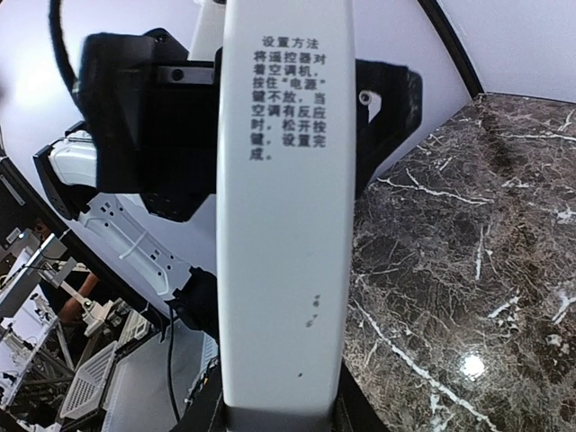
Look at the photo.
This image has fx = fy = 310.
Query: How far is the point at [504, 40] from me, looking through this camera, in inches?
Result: Roughly 17.1 inches.
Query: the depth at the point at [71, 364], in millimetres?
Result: Roughly 2586 millimetres.
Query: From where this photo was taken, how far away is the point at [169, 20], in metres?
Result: Roughly 0.502 metres.
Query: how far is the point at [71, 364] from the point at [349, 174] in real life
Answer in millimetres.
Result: Roughly 3783 millimetres.
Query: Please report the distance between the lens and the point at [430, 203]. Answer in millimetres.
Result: Roughly 456 millimetres.
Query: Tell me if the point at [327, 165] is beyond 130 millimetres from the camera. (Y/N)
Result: N.
